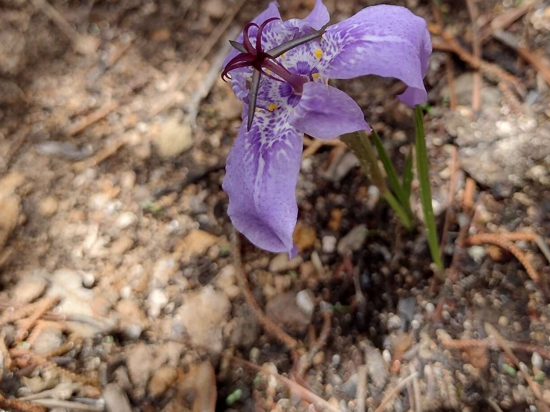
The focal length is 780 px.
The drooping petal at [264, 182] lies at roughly 0.15 m from the camera.
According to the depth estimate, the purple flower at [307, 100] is 0.15 m from the camera.
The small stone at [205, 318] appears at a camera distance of 0.20 m.
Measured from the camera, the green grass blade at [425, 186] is 0.17 m away.
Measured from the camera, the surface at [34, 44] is 0.24 m away.
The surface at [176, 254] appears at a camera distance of 0.21 m.
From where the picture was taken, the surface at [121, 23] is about 0.25 m away.
